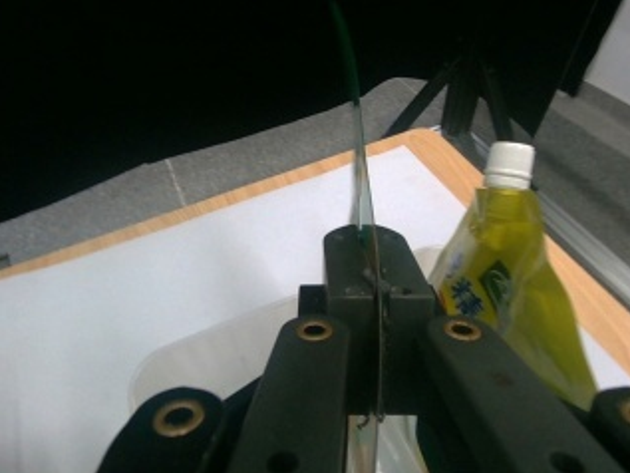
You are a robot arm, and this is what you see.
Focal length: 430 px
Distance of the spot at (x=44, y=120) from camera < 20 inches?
no

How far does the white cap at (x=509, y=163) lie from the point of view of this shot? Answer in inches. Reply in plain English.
7.6 inches from the camera.

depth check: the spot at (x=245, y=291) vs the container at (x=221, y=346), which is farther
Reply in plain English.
The farther one is the spot at (x=245, y=291).

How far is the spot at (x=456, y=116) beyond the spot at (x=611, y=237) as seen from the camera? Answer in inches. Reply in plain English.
Close to 10.1 inches.

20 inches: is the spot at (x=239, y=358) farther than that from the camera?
no

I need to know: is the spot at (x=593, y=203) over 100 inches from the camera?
no

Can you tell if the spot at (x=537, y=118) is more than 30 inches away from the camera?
yes

